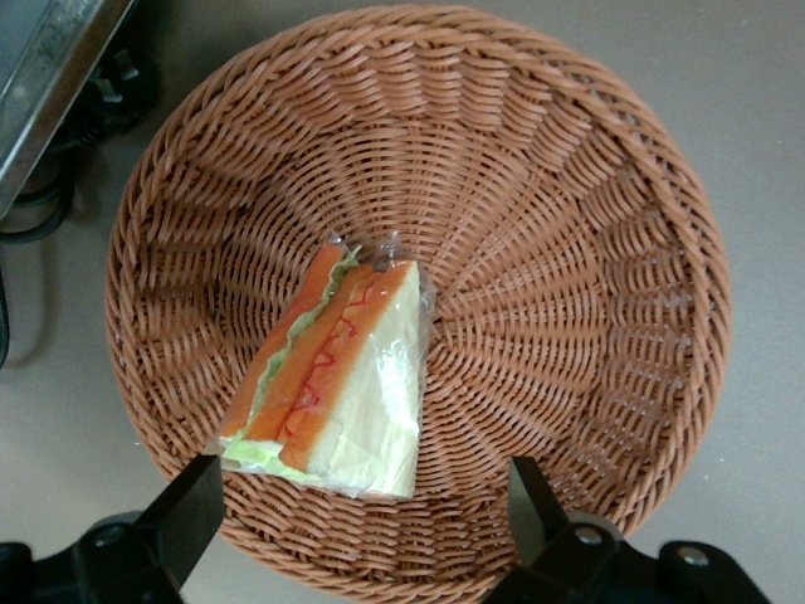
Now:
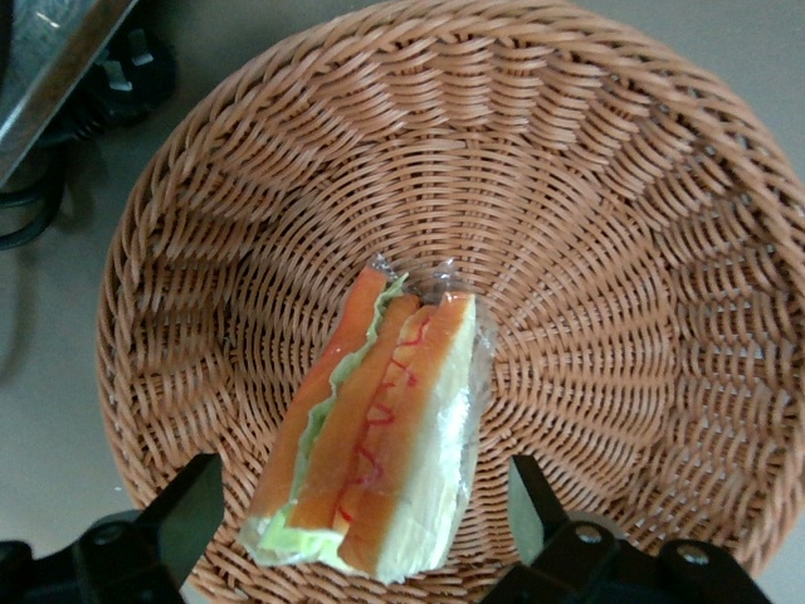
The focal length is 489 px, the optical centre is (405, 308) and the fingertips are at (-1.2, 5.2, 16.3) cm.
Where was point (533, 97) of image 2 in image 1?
[457, 88]
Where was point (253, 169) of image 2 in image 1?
[226, 163]
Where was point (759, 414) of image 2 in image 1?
[667, 356]
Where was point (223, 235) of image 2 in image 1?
[206, 221]
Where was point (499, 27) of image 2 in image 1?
[414, 32]
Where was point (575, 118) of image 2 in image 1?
[496, 104]
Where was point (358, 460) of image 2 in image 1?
[303, 392]
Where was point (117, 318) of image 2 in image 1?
[121, 294]
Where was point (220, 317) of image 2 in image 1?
[210, 291]
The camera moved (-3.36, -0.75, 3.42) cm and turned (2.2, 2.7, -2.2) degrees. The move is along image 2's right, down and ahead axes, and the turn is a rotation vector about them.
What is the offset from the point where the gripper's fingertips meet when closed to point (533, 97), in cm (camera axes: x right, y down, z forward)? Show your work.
In image 1: (457, 88)
Lens distortion: small
With the camera's turn undone = (457, 88) rotated by (-2.2, -2.7, 2.2) degrees = (441, 113)
Parallax in x = 441 - 533 = -92 px
Pixels from centre = 441 - 405 = 36 px
Depth = (focal length * move right - pixels from centre * move ahead) / parallax = (489 * (-3.36) - 36 * 3.42) / (-92) = (-1643.04 - 123.12) / (-92) = -1766.16 / (-92) = 19.2 cm
Right of the camera = (x - centre x) * depth / focal length = (533 - 405) * 19.2 / 489 = 5.0 cm
Down from the camera = (y - centre y) * depth / focal length = (97 - 308) * 19.2 / 489 = -8.3 cm
Offset = (right, down, depth) - fingertips = (5.0, -8.3, 19.2) - (-1.2, 5.2, 16.3) = (6.2, -13.5, 2.9) cm
Between the fingers? no
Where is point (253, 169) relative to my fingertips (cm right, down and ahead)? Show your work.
In image 1: (226, 163)
Lens distortion: small
With the camera's turn undone = (226, 163) rotated by (-2.2, -2.7, 2.2) degrees = (207, 174)
Parallax in x = 207 - 253 = -46 px
Pixels from centre = 207 - 405 = -198 px
Depth = (focal length * move right - pixels from centre * move ahead) / parallax = (489 * (-3.36) - (-198) * 3.42) / (-46) = (-1643.04 - (-677.16)) / (-46) = -965.88 / (-46) = 21.0 cm
Right of the camera = (x - centre x) * depth / focal length = (253 - 405) * 21.0 / 489 = -6.5 cm
Down from the camera = (y - centre y) * depth / focal length = (169 - 308) * 21.0 / 489 = -6.0 cm
Offset = (right, down, depth) - fingertips = (-6.5, -6.0, 21.0) - (-1.2, 5.2, 16.3) = (-5.3, -11.2, 4.7) cm
Between the fingers? no
